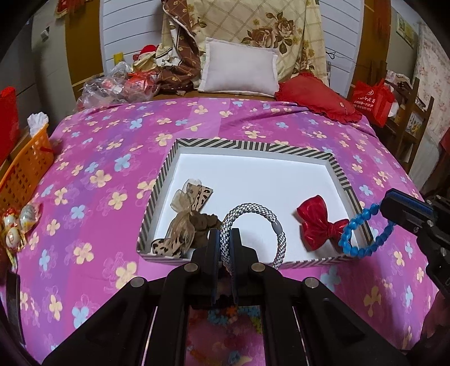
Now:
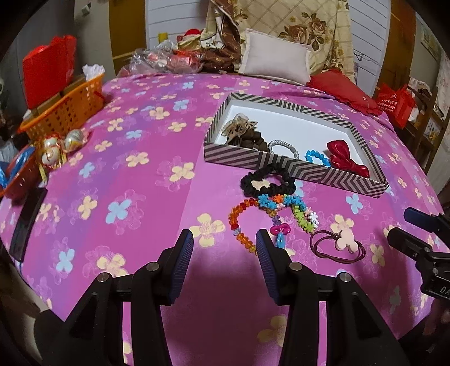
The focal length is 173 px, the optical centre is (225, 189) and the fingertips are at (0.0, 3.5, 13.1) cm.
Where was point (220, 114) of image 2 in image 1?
[162, 176]
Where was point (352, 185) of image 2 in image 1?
[328, 262]
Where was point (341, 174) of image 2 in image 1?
[314, 262]
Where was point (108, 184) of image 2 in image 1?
[65, 284]
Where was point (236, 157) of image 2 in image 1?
[179, 263]
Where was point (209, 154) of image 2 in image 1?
[148, 259]
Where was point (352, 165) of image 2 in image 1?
[330, 228]
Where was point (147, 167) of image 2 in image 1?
[93, 266]
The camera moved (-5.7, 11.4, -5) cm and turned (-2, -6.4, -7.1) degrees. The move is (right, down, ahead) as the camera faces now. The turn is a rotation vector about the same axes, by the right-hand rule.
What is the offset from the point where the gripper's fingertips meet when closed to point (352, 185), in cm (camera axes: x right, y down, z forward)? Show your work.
Match in image 1: (328, 262)
Lens distortion: too large to triangulate
Depth ≈ 22.2 cm
Right of the camera ≈ 20.3 cm
Down from the camera ≈ -0.7 cm
Offset = (right, down, depth) − fingertips = (20.3, -0.7, 22.2) − (0.0, 3.5, 13.1) = (20.3, -4.2, 9.1) cm
Between the fingers? no
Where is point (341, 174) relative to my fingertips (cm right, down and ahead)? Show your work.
Match in image 1: (314, 262)
Lens distortion: too large to triangulate
Depth ≈ 21.2 cm
Right of the camera ≈ 17.1 cm
Down from the camera ≈ -2.1 cm
Offset = (right, down, depth) − fingertips = (17.1, -2.1, 21.2) − (0.0, 3.5, 13.1) = (17.1, -5.6, 8.1) cm
Between the fingers? no
